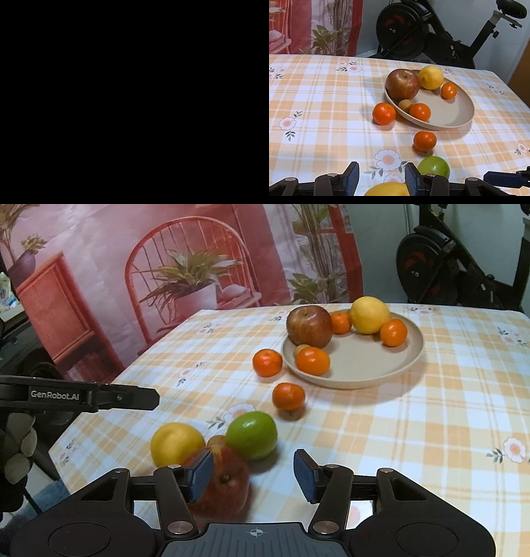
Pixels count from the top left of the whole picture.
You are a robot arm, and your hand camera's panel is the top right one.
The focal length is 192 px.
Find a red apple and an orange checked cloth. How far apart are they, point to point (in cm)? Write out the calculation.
Red apple: at (402, 84), depth ≈ 34.1 cm
Orange checked cloth: at (282, 106), depth ≈ 32.5 cm
Offset across the image ≈ 22.6 cm
Depth offset = 34.1 − 32.5 = 1.6 cm
Distance = √(offset across the image² + depth offset²) = √(22.6² + 1.6²) = 22.7 cm
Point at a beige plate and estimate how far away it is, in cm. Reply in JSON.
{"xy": [451, 116], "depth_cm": 37.6}
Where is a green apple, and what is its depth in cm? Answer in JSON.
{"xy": [434, 167], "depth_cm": 23.1}
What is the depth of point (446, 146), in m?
0.317
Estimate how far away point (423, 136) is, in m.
0.287
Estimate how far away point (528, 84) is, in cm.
71.3
